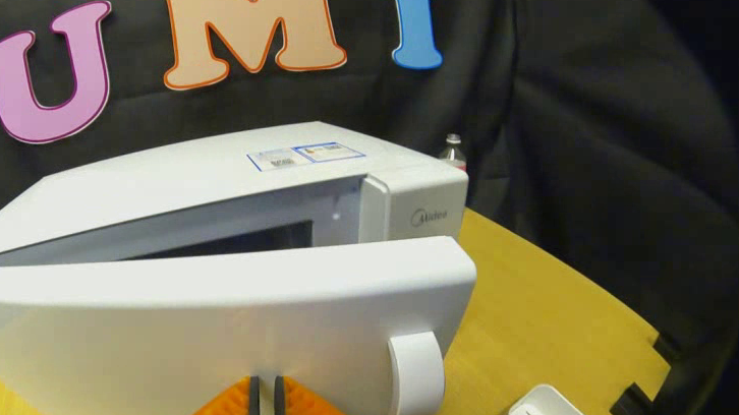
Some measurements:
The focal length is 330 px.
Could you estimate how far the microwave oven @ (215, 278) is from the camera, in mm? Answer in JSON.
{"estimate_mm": 105}

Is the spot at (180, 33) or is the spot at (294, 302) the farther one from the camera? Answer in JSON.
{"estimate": "spot at (180, 33)"}

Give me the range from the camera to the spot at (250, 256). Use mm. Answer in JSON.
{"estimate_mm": 119}

